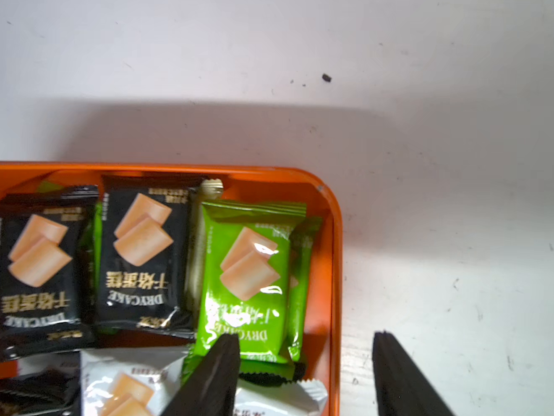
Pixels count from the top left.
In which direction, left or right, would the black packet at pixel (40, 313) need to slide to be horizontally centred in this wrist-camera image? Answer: right
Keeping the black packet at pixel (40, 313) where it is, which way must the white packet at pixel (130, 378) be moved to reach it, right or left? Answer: left
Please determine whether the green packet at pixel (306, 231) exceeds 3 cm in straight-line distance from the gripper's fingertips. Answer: yes
